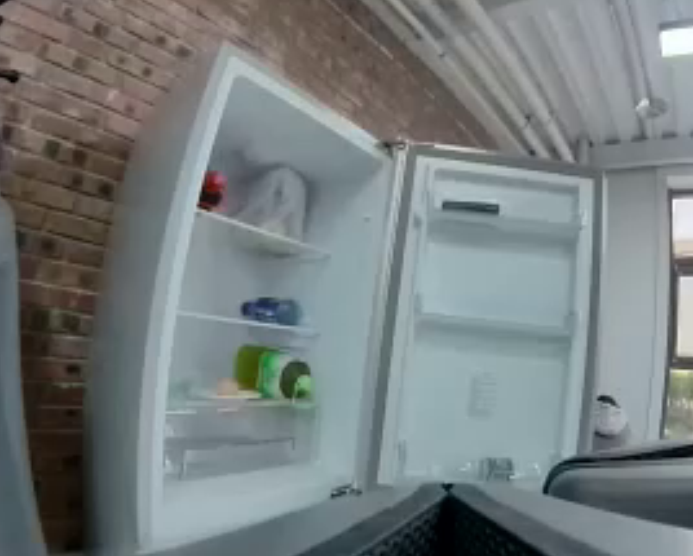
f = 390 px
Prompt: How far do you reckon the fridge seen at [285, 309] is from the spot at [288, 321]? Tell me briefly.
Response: About 4cm apart.

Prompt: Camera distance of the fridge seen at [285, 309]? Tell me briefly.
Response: Roughly 99cm from the viewpoint.

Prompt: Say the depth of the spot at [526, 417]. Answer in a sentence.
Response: It's roughly 73cm from the lens.

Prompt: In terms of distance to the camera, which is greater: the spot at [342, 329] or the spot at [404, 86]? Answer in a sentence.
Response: The spot at [404, 86], it's more distant.

